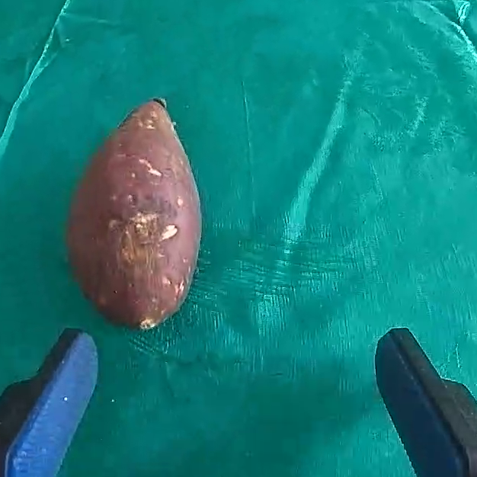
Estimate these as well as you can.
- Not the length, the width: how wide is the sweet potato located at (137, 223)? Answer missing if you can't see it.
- 3.9cm.
